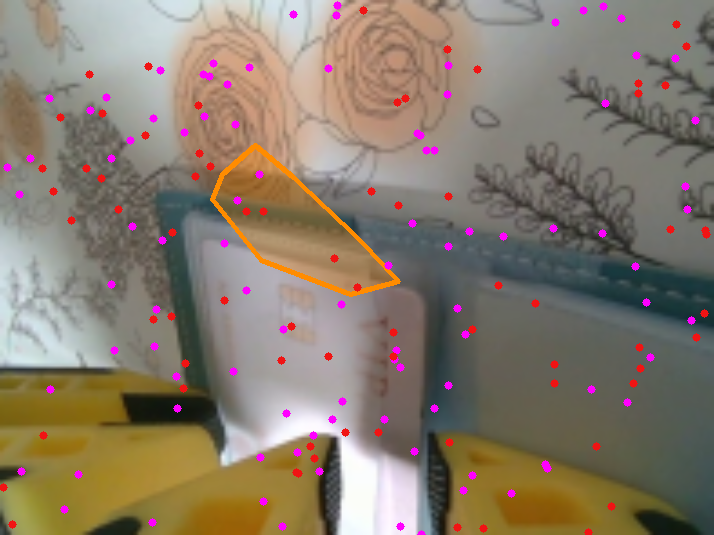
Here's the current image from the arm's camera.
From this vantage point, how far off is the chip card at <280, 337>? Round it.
about 0.11 m
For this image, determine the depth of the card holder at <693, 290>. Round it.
about 0.07 m
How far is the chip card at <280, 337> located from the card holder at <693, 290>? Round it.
about 0.07 m
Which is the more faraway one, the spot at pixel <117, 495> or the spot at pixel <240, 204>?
the spot at pixel <240, 204>
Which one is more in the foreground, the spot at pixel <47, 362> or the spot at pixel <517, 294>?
the spot at pixel <517, 294>
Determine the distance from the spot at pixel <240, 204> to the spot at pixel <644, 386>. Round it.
about 0.09 m
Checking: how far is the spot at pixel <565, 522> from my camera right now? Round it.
about 0.07 m
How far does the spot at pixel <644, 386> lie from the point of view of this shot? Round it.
about 0.07 m
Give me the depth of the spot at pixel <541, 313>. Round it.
about 0.08 m
